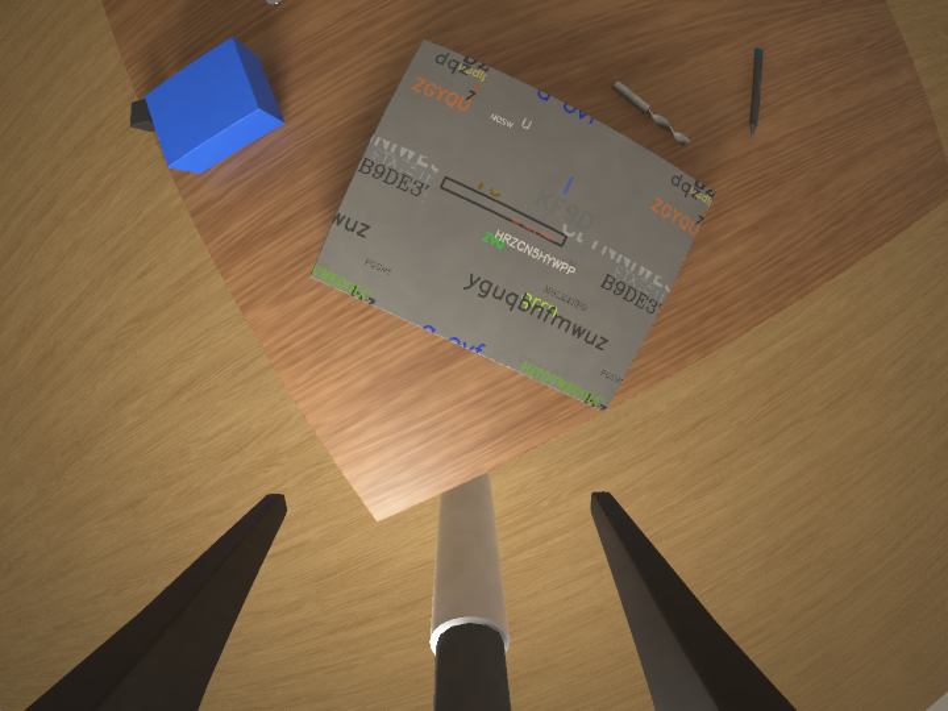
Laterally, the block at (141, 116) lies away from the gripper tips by 28 centimetres left.
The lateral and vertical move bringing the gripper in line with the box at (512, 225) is 4 centimetres right and 7 centimetres up.
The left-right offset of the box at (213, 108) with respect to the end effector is 19 centimetres left.
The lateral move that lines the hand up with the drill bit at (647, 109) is 16 centimetres right.
